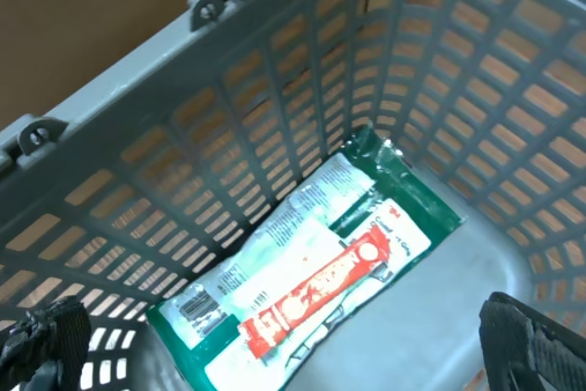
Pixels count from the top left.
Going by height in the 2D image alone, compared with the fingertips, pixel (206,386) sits lower.
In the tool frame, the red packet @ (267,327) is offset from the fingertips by 1.4cm left, 17.9cm down and 16.2cm forward.
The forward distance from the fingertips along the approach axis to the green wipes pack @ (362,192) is 26.3cm.
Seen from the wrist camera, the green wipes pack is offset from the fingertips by 7.8cm right.
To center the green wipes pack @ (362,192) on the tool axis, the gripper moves 7.8cm right and 10.1cm down.
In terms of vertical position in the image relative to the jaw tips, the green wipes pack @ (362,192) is further up.
